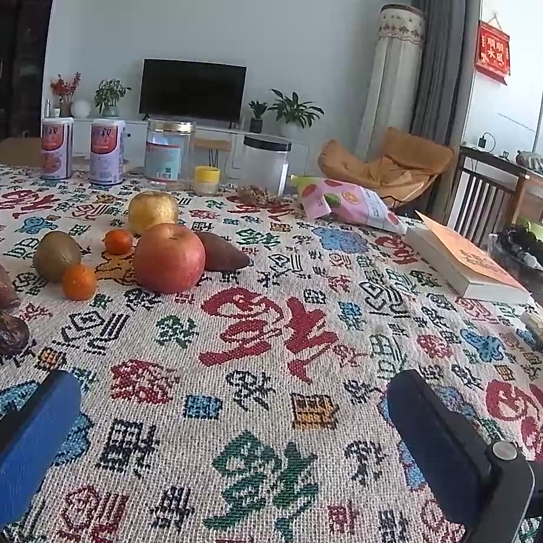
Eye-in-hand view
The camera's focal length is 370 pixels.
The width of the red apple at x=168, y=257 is 6.5 cm.
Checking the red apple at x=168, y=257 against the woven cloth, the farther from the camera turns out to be the red apple.
